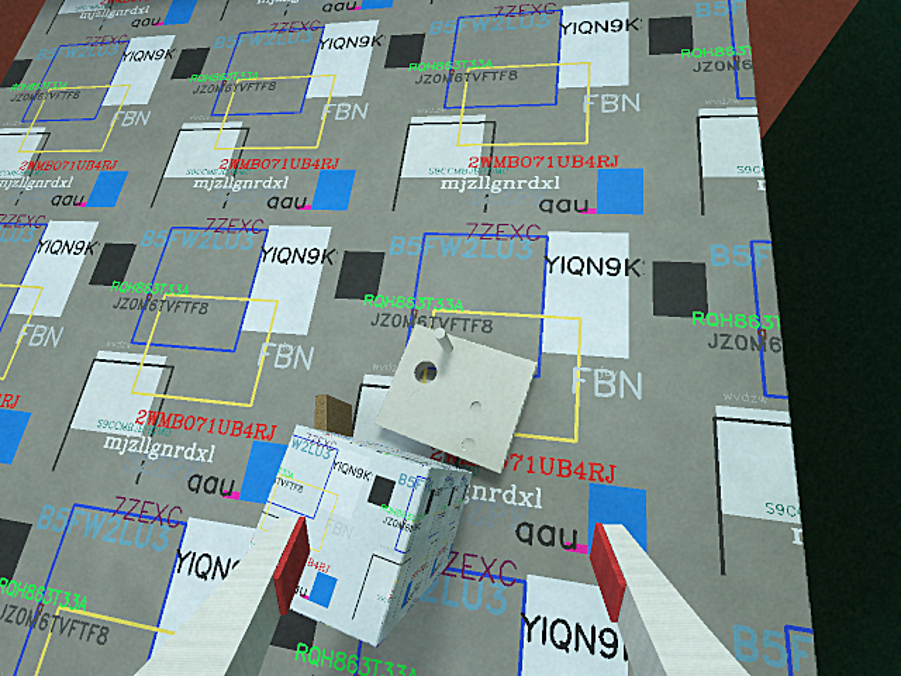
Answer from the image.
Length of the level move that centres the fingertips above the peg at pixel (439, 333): 5.6 inches
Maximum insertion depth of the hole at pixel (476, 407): 0.2 inches
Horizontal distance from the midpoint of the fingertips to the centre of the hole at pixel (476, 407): 3.2 inches
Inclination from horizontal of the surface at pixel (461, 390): 0°
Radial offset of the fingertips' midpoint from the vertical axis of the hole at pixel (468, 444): 2.0 inches
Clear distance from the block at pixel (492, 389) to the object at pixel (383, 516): 0.3 inches
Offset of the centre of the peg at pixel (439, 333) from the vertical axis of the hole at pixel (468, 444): 3.6 inches
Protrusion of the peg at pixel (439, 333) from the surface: 1.8 inches
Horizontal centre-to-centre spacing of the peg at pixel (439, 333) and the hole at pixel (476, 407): 2.5 inches
